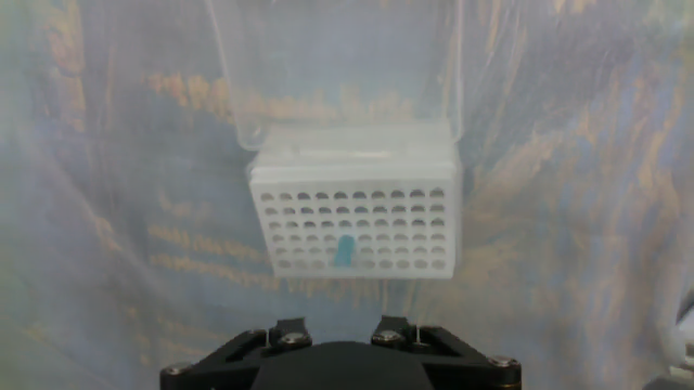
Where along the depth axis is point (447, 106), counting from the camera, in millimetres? Approximately 288 mm
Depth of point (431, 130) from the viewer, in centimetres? Approximately 29.8 cm
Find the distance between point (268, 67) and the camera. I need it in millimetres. Approximately 287 mm
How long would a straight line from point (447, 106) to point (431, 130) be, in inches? Approximately 0.7 in
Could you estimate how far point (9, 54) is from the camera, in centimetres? Approximately 30.3 cm
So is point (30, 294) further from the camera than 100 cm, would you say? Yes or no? No
